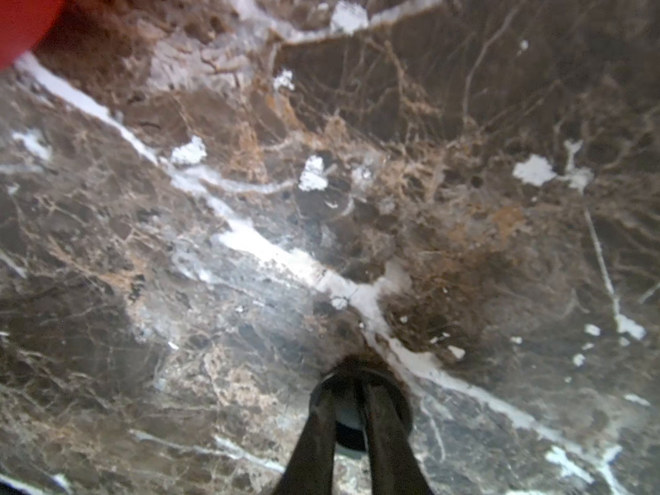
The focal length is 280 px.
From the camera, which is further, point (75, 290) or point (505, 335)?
point (75, 290)

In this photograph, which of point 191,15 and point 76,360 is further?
point 76,360

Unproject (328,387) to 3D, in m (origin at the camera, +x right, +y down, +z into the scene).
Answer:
(0.000, 0.047, 0.100)

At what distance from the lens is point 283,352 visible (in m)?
0.102

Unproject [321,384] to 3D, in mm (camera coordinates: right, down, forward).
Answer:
(-3, 47, 102)

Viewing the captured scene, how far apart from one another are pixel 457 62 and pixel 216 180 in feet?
0.252

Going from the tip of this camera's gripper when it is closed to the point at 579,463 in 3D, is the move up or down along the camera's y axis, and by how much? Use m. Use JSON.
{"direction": "down", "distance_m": 0.023}

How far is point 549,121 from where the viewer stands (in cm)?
7.0

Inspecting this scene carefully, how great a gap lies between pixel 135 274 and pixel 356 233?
3.17 inches

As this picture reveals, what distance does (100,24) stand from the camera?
8.5cm

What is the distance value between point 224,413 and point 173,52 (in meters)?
0.118

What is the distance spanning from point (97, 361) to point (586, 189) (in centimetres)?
18.0

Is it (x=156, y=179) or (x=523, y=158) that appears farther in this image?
(x=156, y=179)

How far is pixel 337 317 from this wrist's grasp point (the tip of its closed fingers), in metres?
0.029

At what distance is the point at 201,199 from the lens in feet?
0.306

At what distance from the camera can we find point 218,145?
8.8cm

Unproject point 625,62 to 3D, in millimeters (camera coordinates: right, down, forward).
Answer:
(75, -44, 64)

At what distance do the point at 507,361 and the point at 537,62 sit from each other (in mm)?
83

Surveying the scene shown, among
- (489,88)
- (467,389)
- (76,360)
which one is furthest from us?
(76,360)

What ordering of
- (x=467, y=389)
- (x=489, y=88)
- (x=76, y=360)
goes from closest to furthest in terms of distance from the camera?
(x=489, y=88), (x=467, y=389), (x=76, y=360)

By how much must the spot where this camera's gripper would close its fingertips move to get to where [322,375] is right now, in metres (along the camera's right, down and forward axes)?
(-0.011, -0.007, 0.007)

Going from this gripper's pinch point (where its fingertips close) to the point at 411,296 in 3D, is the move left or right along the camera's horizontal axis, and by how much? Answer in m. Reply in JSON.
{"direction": "right", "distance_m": 0.018}

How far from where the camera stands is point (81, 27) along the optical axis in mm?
86

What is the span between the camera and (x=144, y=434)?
125mm

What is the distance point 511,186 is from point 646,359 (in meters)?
0.070

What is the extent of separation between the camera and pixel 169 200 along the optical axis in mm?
95

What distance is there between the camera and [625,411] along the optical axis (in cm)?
8.5
